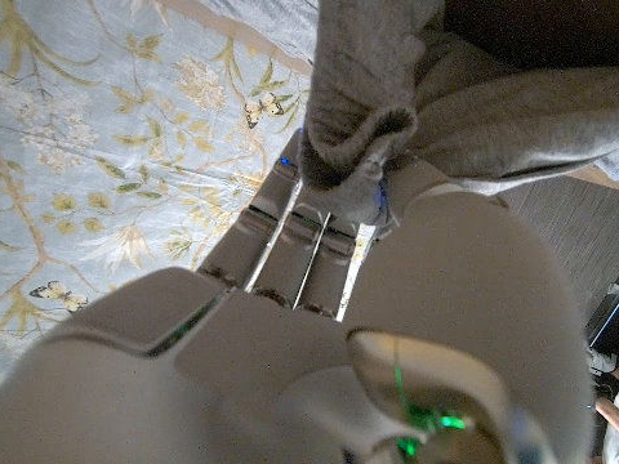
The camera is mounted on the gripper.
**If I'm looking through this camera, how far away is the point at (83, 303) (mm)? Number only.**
630

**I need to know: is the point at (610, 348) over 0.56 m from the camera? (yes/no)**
yes

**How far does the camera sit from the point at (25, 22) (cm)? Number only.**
46.1

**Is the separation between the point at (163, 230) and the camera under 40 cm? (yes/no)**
no

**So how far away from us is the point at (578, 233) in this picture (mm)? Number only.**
1435

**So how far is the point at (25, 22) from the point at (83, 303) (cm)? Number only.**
44.7

